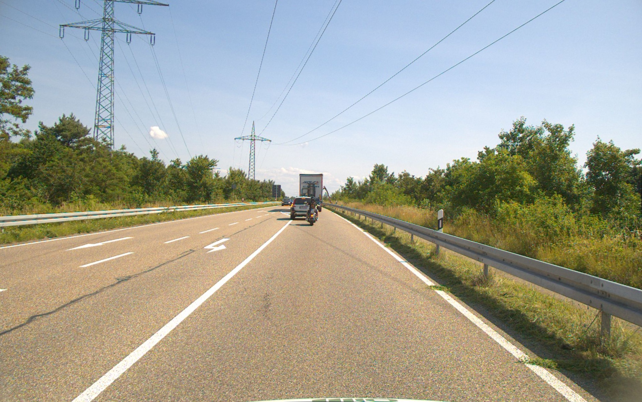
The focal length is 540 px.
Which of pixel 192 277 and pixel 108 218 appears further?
pixel 108 218

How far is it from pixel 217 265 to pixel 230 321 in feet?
17.8

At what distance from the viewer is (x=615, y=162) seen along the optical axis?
2215 centimetres

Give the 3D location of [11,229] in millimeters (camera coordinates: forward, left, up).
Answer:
(17730, 10351, -1002)

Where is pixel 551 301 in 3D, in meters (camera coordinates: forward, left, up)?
(8.08, -3.38, -1.47)

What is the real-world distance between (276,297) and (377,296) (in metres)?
1.58

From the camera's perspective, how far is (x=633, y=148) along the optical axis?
21.9 meters

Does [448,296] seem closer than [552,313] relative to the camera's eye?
No

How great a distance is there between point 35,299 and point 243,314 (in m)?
3.25

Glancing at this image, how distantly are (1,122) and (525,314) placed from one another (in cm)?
2987

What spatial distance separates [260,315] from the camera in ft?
23.2

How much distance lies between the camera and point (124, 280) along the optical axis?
9769 mm

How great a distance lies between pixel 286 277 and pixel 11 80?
1006 inches

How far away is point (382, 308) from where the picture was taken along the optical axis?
24.7ft

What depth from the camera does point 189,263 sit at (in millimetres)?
12167

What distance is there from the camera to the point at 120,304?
25.1ft

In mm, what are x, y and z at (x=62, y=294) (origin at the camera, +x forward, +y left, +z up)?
(8252, 4029, -1401)

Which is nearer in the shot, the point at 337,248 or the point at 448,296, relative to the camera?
the point at 448,296

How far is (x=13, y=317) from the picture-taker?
6.75 meters

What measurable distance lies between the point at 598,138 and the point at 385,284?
1669cm

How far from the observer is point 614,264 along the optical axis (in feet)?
38.2

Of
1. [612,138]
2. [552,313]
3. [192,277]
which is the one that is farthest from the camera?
[612,138]

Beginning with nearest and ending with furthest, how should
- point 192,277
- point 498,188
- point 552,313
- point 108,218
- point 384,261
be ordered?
point 552,313 < point 192,277 < point 384,261 < point 108,218 < point 498,188
